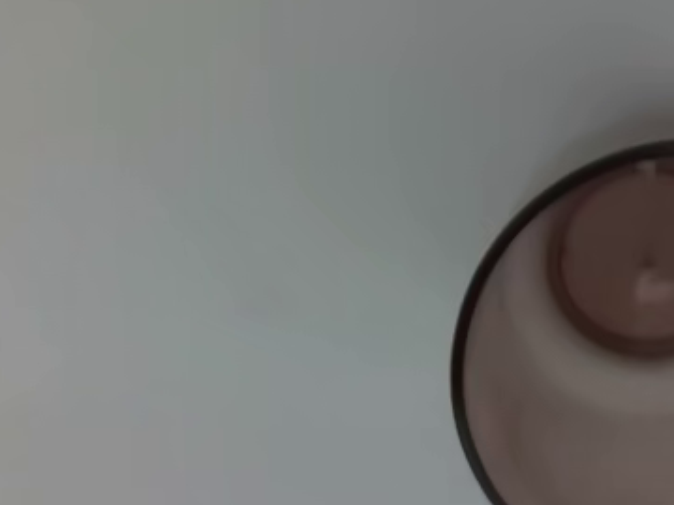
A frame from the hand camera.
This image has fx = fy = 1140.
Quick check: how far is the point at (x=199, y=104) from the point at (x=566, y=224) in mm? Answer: approximately 90 mm
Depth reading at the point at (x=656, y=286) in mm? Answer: approximately 260 mm
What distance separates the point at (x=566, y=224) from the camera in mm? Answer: approximately 261 mm
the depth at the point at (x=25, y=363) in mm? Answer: approximately 294 mm
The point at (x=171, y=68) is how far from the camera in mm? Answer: approximately 270 mm
